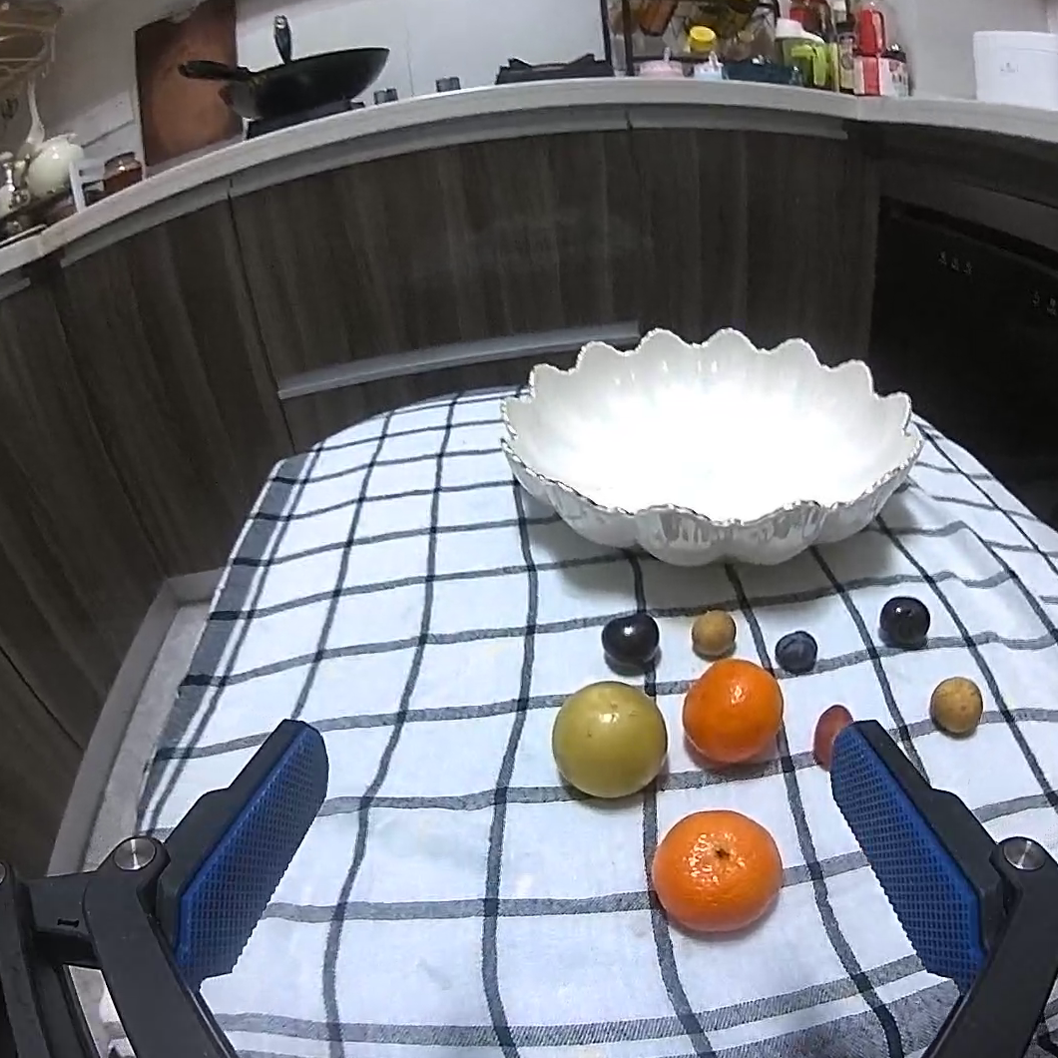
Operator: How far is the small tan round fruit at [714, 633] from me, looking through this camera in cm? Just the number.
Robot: 29.9
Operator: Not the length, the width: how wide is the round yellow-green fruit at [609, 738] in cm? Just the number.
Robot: 4.6
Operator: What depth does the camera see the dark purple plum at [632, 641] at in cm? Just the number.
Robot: 29.7
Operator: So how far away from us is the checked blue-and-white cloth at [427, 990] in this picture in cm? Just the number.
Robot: 17.8
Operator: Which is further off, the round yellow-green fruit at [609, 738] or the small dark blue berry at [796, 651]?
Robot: small dark blue berry
